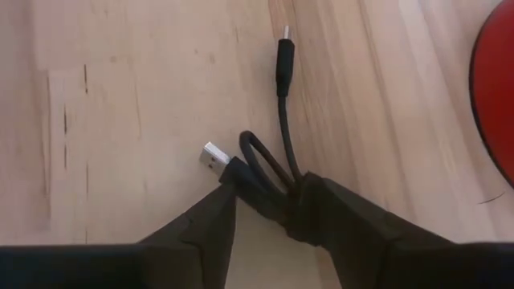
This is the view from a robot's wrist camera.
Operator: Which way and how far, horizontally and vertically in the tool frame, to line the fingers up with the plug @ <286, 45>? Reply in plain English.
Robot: In the tool frame, pointing the fingers straight at the plug @ <286, 45> calls for a shift of 3 mm to the right and 57 mm up.
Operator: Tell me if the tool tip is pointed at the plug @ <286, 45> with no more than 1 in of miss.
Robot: No.
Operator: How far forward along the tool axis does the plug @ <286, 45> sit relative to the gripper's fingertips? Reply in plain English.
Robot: The gripper's remaining advance to be level with the plug @ <286, 45> is 23 mm.
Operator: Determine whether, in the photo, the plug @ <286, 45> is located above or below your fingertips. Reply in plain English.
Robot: The plug @ <286, 45> appears above the fingertips in the photo.
